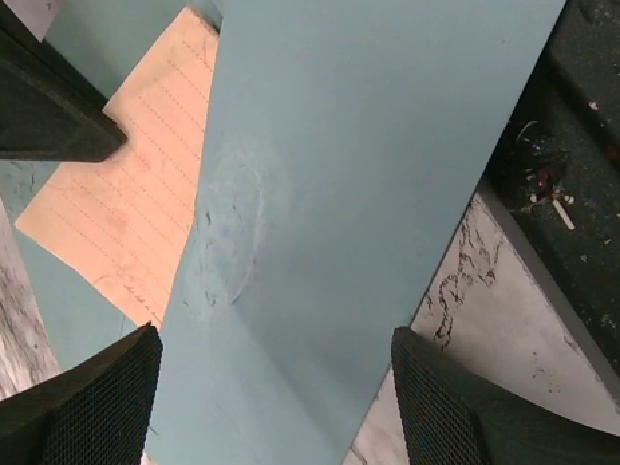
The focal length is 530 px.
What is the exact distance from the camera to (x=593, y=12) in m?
0.120

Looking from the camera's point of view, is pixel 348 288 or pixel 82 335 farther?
pixel 82 335

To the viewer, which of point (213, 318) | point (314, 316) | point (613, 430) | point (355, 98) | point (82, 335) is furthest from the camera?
point (82, 335)

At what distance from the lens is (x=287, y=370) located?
6.84 inches

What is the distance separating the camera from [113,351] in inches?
4.74

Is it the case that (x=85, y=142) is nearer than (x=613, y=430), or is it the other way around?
(x=613, y=430)

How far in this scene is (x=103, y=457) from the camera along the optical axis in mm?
100

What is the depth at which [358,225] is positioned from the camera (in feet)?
0.496

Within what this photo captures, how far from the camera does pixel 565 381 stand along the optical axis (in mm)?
127

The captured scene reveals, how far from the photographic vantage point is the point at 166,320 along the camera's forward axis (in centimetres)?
20.4

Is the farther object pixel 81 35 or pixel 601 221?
pixel 81 35

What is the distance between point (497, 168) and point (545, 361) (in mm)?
52

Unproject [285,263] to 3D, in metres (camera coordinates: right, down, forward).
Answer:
(-0.008, 0.010, 0.166)

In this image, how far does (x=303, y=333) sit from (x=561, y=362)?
2.99 inches

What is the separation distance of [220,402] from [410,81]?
131mm

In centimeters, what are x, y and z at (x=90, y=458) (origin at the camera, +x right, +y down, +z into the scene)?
(-4.1, 4.2, 9.3)

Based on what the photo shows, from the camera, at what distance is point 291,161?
0.521ft

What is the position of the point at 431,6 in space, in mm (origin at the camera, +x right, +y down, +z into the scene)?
(29, -54, 129)

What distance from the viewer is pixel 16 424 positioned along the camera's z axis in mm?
77

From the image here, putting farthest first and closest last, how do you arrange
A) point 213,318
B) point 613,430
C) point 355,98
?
1. point 213,318
2. point 355,98
3. point 613,430

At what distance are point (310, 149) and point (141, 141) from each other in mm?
64

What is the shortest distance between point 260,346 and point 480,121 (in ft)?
0.330

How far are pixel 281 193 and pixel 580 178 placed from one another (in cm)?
8.1
